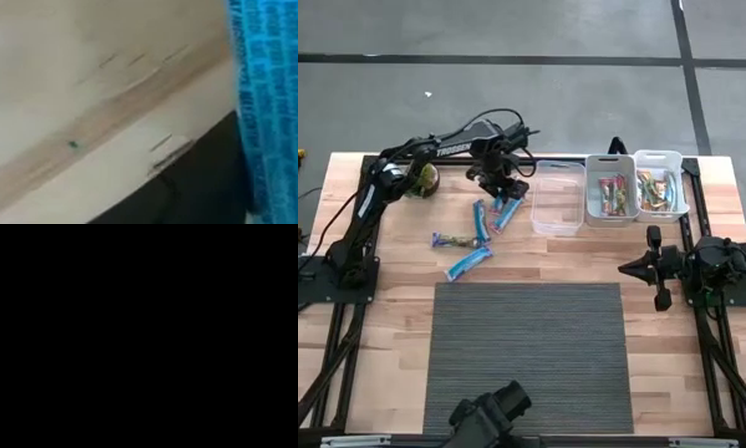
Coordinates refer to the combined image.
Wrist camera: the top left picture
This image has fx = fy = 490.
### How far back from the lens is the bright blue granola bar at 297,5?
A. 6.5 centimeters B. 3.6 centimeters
A. 6.5 centimeters

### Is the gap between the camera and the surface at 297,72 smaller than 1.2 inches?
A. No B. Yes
A. No

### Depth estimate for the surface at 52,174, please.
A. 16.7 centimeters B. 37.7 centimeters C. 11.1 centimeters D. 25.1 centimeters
C. 11.1 centimeters

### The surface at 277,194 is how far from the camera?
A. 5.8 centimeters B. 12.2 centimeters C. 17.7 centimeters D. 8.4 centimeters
D. 8.4 centimeters

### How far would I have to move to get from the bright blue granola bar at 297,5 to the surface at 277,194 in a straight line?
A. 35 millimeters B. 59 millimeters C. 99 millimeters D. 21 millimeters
A. 35 millimeters

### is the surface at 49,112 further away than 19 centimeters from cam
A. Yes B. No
B. No

